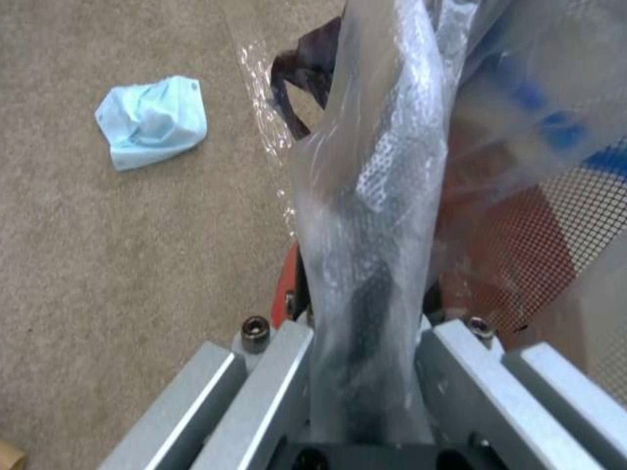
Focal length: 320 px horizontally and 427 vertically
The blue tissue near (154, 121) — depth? 36.0 cm from the camera.
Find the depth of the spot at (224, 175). About 39.5 cm from the camera.
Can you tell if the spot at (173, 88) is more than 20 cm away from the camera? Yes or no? Yes.
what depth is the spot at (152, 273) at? It's roughly 35.7 cm from the lens.
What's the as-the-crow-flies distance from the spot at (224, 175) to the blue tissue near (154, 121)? Best guess: 8.8 cm.
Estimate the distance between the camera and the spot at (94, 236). It's 35.9 cm away.
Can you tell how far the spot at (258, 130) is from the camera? 41.5 cm or so.
